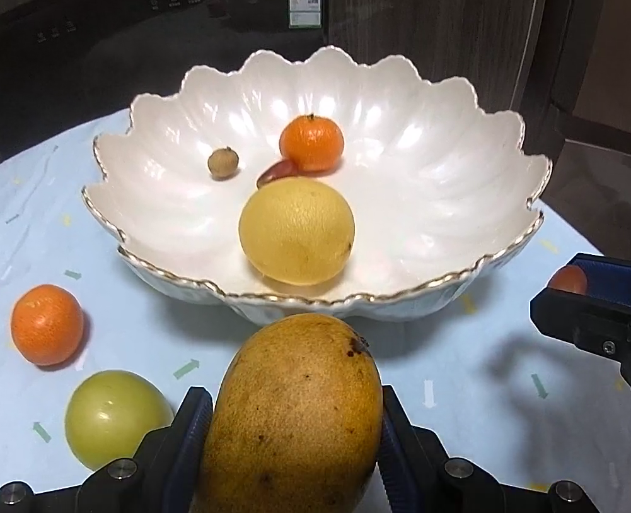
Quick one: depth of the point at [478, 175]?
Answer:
It's about 25.3 cm away.
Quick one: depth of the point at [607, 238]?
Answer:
It's about 64.6 cm away.
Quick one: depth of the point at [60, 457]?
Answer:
It's about 14.1 cm away.
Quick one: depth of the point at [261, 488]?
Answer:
It's about 7.9 cm away.
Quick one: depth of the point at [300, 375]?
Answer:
It's about 9.3 cm away.
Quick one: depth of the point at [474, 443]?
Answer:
It's about 15.6 cm away.
